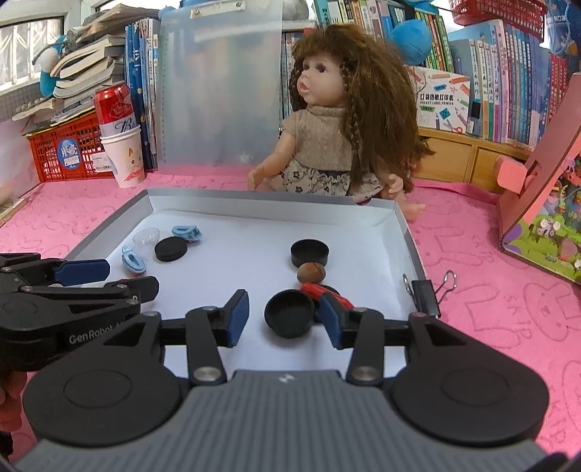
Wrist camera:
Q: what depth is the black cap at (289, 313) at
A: about 179 millimetres
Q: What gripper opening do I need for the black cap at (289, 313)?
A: about 33 millimetres
